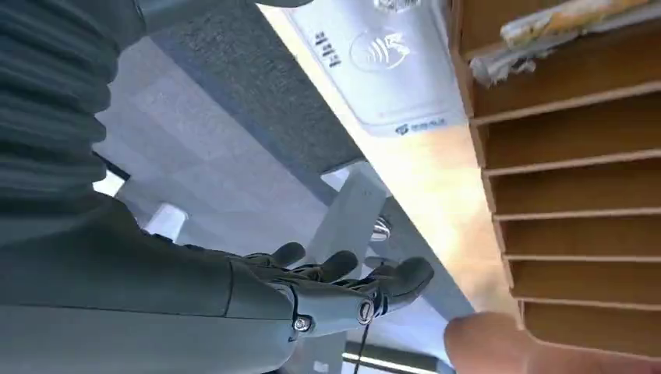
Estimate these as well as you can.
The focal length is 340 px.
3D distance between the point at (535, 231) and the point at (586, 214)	34 millimetres.
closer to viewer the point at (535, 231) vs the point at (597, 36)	The point at (597, 36).
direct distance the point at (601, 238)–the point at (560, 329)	62 millimetres.
